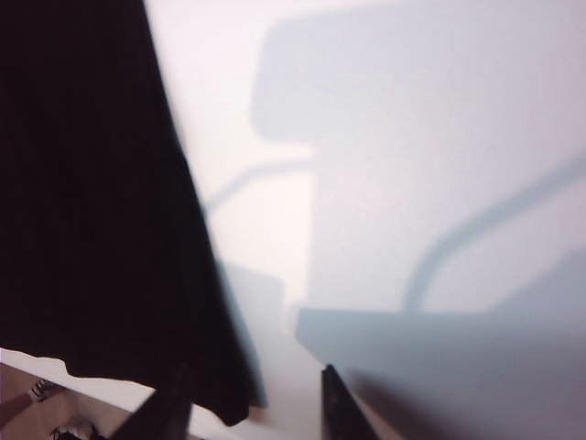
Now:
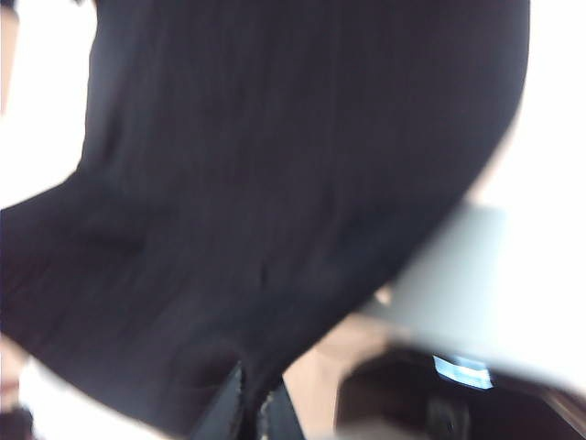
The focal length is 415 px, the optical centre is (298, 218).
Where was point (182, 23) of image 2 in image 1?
out of view
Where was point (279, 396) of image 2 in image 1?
on the gripper
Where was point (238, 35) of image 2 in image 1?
out of view
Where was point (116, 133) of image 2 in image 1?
out of view
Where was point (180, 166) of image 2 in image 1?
out of view
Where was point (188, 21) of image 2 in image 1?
out of view
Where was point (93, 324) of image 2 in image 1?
out of view
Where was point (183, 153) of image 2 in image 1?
out of view
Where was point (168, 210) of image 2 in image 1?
out of view
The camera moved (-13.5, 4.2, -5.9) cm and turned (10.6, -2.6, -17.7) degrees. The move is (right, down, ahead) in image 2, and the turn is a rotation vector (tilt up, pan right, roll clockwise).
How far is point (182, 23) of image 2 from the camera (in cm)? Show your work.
Match in image 1: out of view, so can't triangulate
Depth by eye ≈ 38.4 cm
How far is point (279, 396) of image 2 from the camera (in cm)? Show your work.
Match in image 1: it moves with the camera, so can't triangulate
Depth by eye ≈ 8.5 cm
